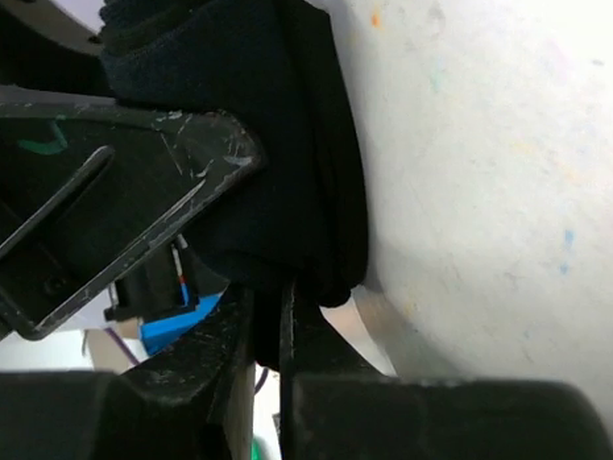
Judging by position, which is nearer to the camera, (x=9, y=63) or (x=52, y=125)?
(x=52, y=125)

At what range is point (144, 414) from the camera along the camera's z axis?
0.04 metres

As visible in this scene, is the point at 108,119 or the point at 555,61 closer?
the point at 555,61

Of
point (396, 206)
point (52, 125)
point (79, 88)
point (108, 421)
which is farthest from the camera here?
point (79, 88)

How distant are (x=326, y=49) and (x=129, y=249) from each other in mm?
65

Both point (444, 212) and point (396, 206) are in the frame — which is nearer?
point (444, 212)

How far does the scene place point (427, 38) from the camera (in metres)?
0.07

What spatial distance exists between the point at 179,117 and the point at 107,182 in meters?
0.03

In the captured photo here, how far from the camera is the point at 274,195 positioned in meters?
0.12

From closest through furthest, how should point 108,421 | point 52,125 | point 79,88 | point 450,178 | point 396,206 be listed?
1. point 108,421
2. point 450,178
3. point 396,206
4. point 52,125
5. point 79,88

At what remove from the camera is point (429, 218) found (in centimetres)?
8.2

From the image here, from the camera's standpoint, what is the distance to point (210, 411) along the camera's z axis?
0.234ft

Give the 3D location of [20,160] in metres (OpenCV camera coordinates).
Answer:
(-0.072, -0.018, 0.127)

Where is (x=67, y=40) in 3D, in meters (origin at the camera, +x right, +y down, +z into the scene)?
(-0.076, -0.060, 0.160)

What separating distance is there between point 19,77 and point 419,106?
15.1 cm

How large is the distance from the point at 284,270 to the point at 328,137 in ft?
0.12

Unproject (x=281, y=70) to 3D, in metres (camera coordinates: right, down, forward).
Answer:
(-0.005, -0.035, 0.111)

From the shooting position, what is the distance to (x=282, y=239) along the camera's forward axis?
0.13 meters

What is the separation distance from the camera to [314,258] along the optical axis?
0.13m

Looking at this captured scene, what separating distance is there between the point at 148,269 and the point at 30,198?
1.187ft

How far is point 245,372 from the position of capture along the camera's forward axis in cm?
10.8

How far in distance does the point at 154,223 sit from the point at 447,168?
7.3 cm

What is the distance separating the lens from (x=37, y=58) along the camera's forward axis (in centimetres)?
16.3
